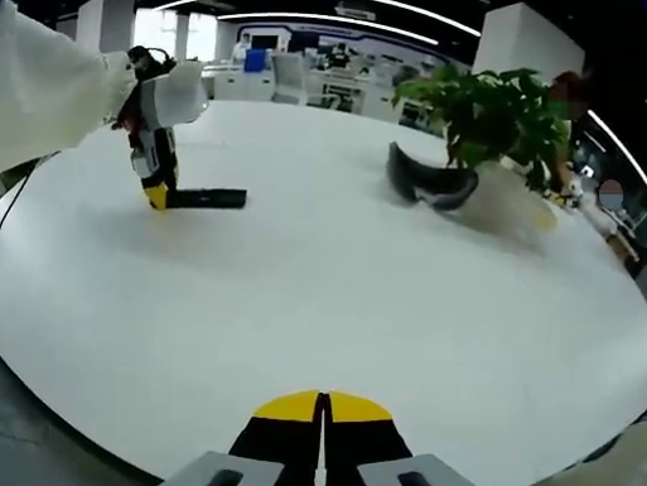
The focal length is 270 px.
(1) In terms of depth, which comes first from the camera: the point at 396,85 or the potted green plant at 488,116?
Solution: It looks like the potted green plant at 488,116 is nearer.
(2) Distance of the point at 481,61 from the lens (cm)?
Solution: Maybe 223.5 cm.
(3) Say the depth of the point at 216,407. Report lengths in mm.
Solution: Approximately 160 mm.
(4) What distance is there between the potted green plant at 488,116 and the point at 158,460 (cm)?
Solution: Estimated: 57.4 cm.
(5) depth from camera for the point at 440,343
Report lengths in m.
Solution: Close to 0.235 m.
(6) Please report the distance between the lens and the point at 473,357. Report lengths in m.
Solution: It's 0.224 m away.
